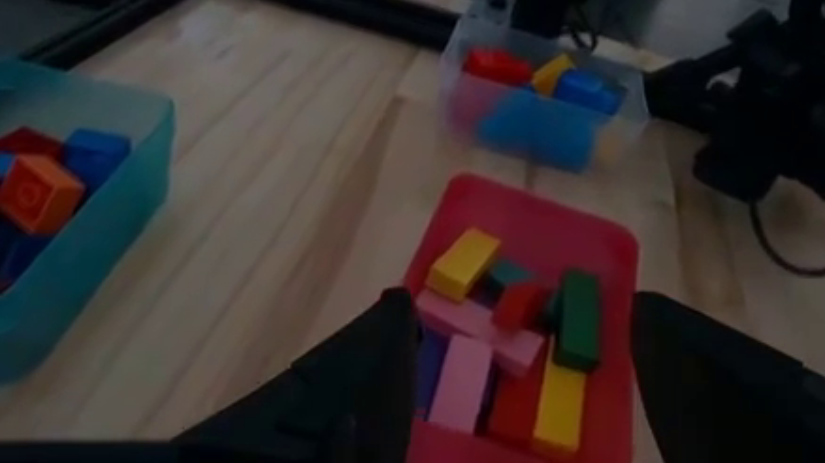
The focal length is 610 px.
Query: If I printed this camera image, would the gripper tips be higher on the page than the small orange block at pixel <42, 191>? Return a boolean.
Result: false
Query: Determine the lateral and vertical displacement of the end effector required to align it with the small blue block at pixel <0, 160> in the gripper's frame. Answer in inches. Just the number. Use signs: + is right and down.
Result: (-11.3, 1.3)
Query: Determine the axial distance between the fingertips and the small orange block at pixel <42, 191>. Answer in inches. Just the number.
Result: 8.5
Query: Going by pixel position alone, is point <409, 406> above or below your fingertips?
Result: below
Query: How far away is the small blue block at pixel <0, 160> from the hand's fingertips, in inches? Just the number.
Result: 14.8
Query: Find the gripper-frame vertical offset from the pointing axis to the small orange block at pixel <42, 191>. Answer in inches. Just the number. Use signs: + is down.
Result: 1.7
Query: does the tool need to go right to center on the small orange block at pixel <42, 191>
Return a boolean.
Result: false
